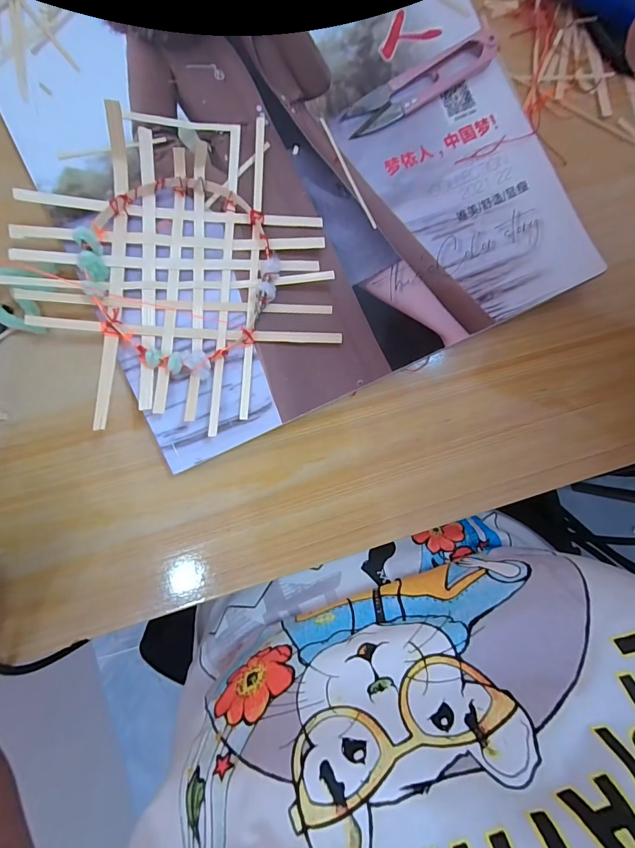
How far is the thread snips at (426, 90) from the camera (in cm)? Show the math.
Endpoints: (341, 120), (493, 36)
Actual span ≈ 10.5 cm
Apparent span = √((493 - 341)² + (120 - 36)²) = 174 px
Focal length ≈ 400 px
Depth = focal length · actual span / apparent span = 400 · 10.5 / 174 = 24.1 cm
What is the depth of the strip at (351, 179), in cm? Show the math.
Endpoints: (320, 117), (375, 229)
Actual span ≈ 7.5 cm
Apparent span = √((375 - 320)² + (229 - 117)²) = 125 px
Depth = focal length · actual span / apparent span = 400 · 7.5 / 125 = 24.0 cm
